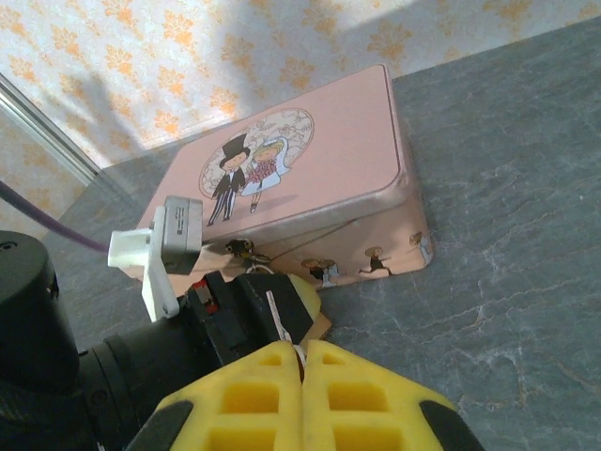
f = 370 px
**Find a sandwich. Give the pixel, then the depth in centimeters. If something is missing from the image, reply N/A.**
N/A

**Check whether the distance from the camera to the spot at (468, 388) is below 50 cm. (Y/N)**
Y

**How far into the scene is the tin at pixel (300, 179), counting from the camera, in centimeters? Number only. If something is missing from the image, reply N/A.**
26.3

